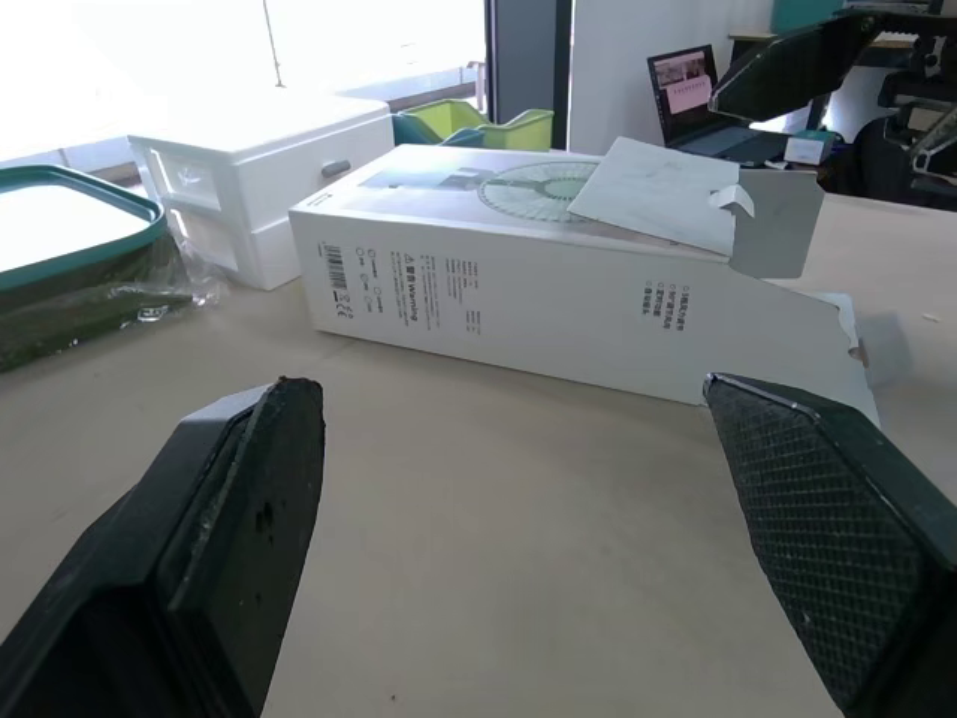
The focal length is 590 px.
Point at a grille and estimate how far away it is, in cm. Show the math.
Location: (845, 569)
Endpoints: (750, 394), (888, 644)
Size in pixels = sqrt((888 - 750)^2 + (644 - 394)^2) = 286 px
Real size: about 3.5 cm
Depth = focal length * real size / size in pixels = 590 * 3.5 / 286 = 7.2 cm
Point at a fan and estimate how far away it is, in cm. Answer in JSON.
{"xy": [540, 193], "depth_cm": 34.3}
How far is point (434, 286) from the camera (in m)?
0.331
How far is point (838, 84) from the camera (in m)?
0.232
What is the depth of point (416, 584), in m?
0.222
